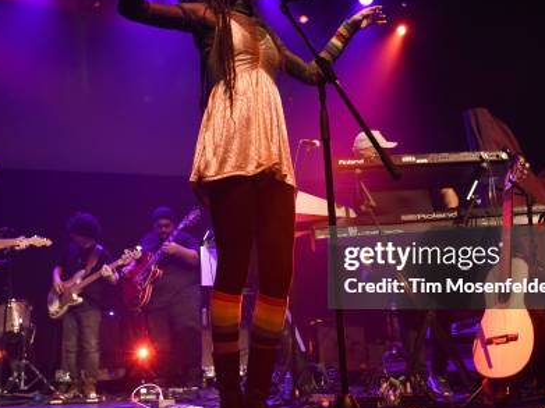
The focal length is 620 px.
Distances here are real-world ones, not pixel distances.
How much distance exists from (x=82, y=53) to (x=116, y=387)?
4049 mm

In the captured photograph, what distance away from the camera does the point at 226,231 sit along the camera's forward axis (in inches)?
90.3

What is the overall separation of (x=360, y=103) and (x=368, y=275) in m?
3.96

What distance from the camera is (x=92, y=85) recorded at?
750 centimetres

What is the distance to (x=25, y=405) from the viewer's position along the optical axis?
5604mm

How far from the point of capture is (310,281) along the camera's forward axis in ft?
23.9

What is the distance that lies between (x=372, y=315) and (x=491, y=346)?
10.2ft

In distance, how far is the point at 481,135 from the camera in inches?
248

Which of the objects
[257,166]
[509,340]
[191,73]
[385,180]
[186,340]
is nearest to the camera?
[257,166]

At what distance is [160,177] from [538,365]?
5.45 metres

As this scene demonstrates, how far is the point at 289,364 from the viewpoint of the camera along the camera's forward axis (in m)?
4.40

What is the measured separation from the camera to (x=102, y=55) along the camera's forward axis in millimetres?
7605

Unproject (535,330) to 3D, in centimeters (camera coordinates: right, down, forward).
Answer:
(155, 75, 379)

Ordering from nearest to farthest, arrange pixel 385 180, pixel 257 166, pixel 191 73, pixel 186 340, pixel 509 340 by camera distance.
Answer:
1. pixel 257 166
2. pixel 509 340
3. pixel 385 180
4. pixel 186 340
5. pixel 191 73

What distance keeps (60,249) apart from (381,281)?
4733 mm

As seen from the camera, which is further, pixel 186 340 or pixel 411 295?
pixel 186 340

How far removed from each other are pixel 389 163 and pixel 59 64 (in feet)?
20.3

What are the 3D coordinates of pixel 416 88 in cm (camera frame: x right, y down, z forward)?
(188, -152, 820)

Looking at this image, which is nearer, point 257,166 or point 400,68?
point 257,166

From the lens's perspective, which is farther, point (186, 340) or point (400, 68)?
point (400, 68)

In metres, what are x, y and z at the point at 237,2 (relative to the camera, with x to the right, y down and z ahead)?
(-0.15, -0.85, 2.58)

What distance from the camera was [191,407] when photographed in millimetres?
4475

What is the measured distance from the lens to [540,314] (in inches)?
150
